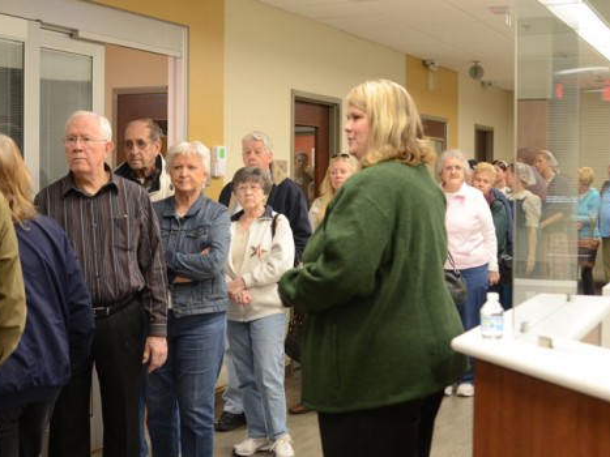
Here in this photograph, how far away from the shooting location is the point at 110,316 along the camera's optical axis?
120 inches

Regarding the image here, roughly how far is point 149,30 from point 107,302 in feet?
7.92

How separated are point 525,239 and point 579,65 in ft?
2.98

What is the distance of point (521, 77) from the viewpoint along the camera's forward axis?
2.82 meters

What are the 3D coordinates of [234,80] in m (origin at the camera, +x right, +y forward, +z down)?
(-0.50, 5.98, -1.05)

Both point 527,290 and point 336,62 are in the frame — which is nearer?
point 527,290

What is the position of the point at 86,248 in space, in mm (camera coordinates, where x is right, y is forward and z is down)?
(-784, 3033, 73)

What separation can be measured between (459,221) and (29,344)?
3393 millimetres

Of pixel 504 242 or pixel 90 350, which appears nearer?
pixel 90 350

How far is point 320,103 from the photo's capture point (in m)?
7.45

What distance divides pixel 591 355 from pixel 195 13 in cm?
380

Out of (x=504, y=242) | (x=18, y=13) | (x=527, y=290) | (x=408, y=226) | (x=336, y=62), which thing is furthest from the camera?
(x=336, y=62)

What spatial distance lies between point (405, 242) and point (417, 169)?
0.23m

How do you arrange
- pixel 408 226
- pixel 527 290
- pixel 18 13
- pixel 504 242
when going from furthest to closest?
pixel 504 242, pixel 18 13, pixel 527 290, pixel 408 226

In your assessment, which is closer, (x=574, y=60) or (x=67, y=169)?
(x=574, y=60)

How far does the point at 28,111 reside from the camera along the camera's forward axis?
4.05 m

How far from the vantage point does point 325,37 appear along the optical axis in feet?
24.2

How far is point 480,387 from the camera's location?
103 inches

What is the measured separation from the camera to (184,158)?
3.53 m

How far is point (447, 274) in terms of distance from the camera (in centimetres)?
328

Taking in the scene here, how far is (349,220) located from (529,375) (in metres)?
0.72

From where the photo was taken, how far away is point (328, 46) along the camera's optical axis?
7439 mm

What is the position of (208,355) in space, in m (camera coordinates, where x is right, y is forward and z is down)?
(-0.39, 3.45, 0.52)
